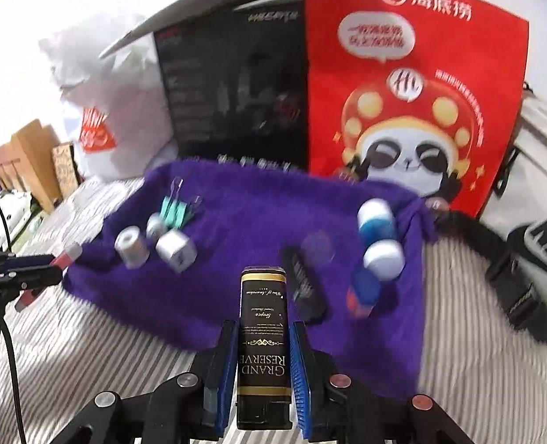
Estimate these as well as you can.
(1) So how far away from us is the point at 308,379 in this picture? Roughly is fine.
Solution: roughly 3 in
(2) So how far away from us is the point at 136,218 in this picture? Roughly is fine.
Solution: roughly 12 in
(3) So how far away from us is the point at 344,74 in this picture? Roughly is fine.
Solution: roughly 10 in
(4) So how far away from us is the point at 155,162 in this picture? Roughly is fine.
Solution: roughly 16 in
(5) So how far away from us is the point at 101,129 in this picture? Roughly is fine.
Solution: roughly 12 in
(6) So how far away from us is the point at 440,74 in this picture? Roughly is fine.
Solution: roughly 8 in
